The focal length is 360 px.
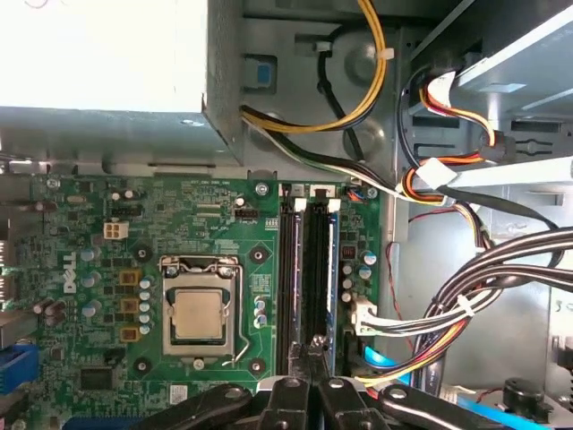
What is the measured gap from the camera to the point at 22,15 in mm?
85

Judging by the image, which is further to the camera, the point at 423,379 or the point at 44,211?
the point at 44,211

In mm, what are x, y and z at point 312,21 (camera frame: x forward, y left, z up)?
(239, -18, 134)

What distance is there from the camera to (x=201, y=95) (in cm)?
8.9

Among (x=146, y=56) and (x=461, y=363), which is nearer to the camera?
(x=146, y=56)

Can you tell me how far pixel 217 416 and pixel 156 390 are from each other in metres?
0.17

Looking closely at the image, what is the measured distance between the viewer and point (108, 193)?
22.7 cm

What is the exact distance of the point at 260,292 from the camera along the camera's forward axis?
0.775 ft

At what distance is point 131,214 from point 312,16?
176mm

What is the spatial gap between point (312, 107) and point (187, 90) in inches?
6.52

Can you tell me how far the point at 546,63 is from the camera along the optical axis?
0.482 ft

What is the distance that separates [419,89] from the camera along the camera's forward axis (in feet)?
0.68

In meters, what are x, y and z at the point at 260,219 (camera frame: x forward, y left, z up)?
(0.234, 0.016, 0.001)

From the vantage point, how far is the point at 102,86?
0.09 metres

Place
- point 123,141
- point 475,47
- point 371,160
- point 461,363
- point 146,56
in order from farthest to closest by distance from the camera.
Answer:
point 461,363 > point 371,160 > point 475,47 > point 123,141 > point 146,56

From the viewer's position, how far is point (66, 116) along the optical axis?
9.6 cm

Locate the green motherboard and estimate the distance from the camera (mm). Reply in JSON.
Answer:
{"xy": [180, 233], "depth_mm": 231}

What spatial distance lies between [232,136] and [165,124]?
60 millimetres
